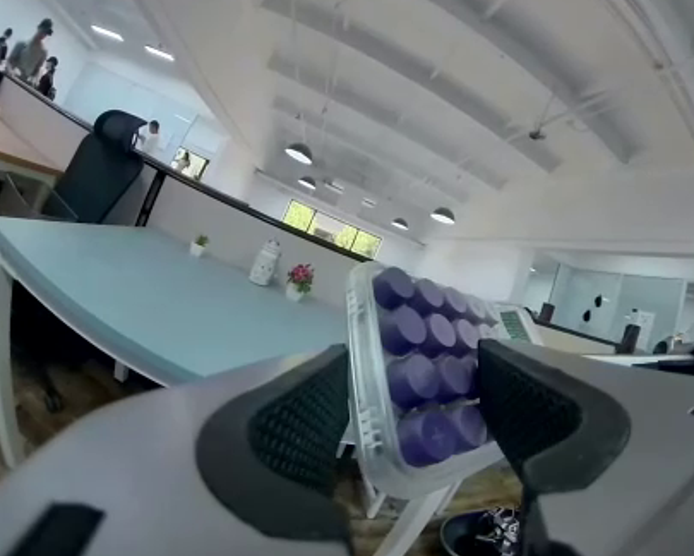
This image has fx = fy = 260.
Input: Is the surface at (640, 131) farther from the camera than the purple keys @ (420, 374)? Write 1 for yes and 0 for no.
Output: 1
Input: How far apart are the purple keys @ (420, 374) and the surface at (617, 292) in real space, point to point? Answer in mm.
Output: Close to 5741 mm.
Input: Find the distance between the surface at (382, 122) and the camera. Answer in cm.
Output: 414.3 cm or so.
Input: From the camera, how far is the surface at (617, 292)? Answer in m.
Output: I'd say 3.209 m.
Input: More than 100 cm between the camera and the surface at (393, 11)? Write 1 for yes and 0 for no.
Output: 1
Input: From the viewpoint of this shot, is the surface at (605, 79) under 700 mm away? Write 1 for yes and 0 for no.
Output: 0
